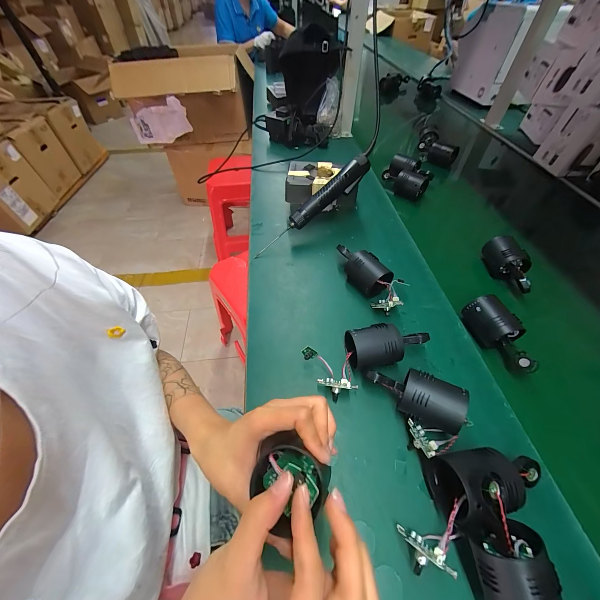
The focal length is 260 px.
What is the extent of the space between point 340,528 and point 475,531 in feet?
0.642

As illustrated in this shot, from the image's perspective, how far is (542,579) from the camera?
19.7 cm

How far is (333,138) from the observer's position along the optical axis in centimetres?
89.2

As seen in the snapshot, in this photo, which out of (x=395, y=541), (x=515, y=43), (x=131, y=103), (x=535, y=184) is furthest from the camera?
(x=131, y=103)

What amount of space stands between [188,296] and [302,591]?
1.471 m

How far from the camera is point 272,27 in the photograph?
1779mm

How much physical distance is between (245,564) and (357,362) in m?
0.244

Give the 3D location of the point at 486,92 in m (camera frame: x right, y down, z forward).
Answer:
(0.791, -0.879, 1.101)

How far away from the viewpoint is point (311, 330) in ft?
1.359

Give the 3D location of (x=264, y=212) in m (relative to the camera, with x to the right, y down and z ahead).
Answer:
(-0.083, -0.207, 0.618)

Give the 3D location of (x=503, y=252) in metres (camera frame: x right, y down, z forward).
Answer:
(0.372, -0.086, 0.476)

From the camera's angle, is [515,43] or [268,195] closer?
[268,195]

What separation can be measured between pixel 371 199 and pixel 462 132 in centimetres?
82.8

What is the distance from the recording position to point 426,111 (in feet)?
4.431

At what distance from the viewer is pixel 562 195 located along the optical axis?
744 mm

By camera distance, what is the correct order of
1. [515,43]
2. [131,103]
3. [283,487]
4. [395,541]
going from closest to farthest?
[283,487], [395,541], [515,43], [131,103]

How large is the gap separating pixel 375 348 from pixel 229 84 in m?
1.664

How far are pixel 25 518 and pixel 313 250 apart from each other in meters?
0.484

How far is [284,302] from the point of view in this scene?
45.0 cm

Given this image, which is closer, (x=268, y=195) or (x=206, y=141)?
(x=268, y=195)

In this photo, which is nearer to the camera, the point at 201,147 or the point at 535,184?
the point at 535,184

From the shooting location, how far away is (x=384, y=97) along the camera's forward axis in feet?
4.440

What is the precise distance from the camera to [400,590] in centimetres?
24.1
